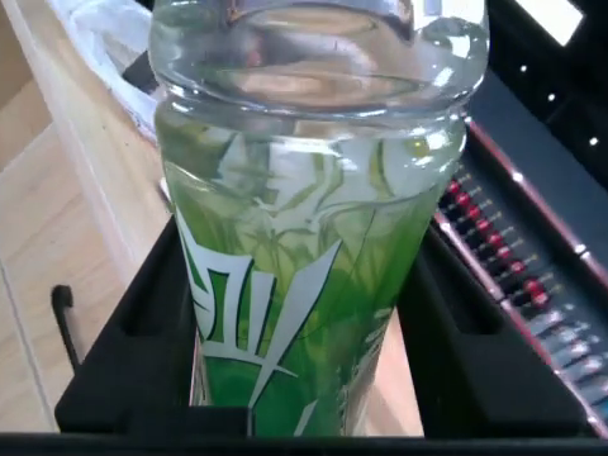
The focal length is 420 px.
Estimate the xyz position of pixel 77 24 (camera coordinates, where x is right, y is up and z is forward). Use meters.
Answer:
(-0.316, 0.284, 0.548)

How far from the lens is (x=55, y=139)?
0.398 meters

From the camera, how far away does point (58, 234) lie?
1.239ft

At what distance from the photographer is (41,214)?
0.389 m

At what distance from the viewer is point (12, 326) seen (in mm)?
381

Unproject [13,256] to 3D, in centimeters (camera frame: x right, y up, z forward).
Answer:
(-29.5, -2.9, 39.4)

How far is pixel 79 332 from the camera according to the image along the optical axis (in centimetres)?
35.4

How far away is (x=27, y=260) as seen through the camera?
0.387 m

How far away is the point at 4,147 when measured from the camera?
3.909 feet

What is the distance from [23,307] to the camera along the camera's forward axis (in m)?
0.379
